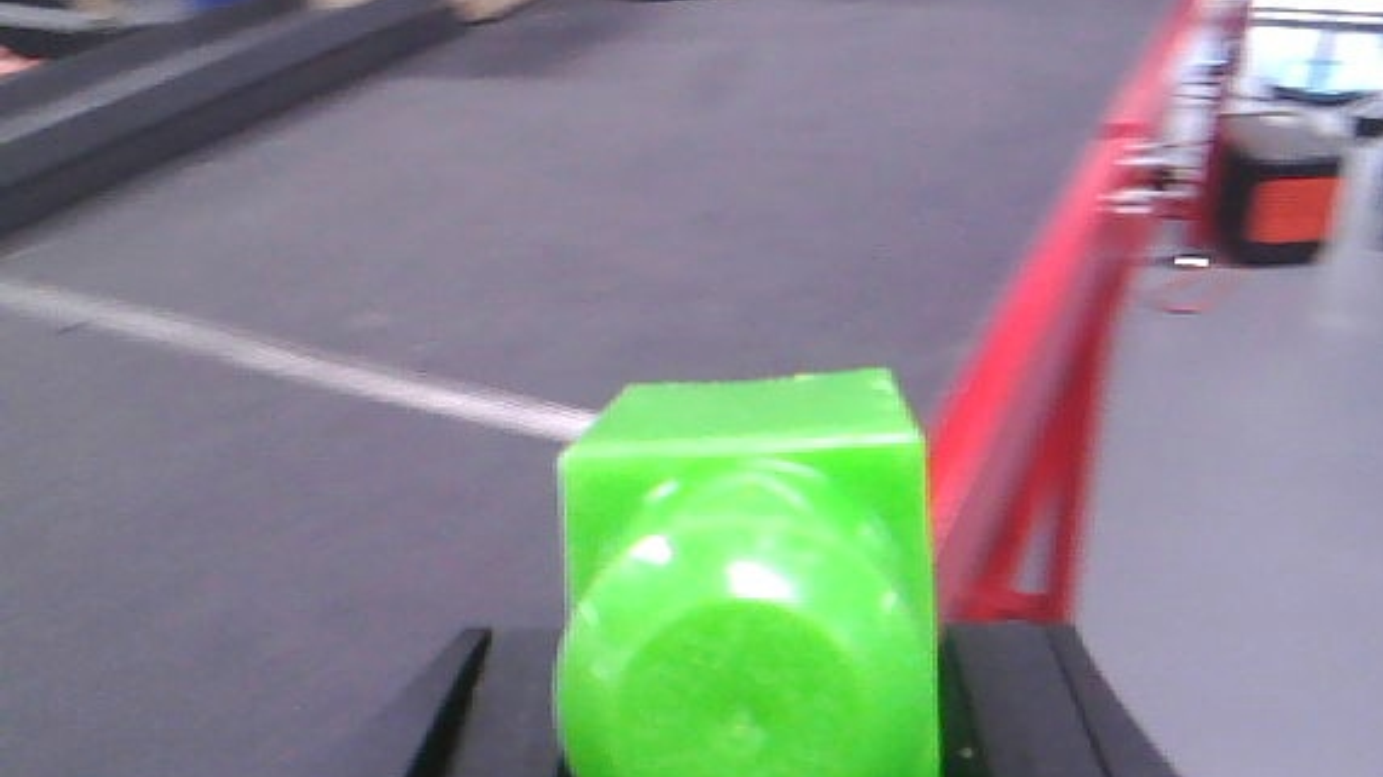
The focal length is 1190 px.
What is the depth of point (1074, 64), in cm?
120.5
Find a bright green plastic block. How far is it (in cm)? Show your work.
Position in the image: (744, 686)
Edges: (557, 694), (932, 682)
Size in the image = √((932 - 557)² + (694 - 682)²) = 375 px
True size ≈ 3.0 cm
Depth = focal length × true size / size in the image = 1190 × 3.0 / 375 = 9.5 cm
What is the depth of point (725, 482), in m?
0.100
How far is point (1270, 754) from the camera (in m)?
1.650
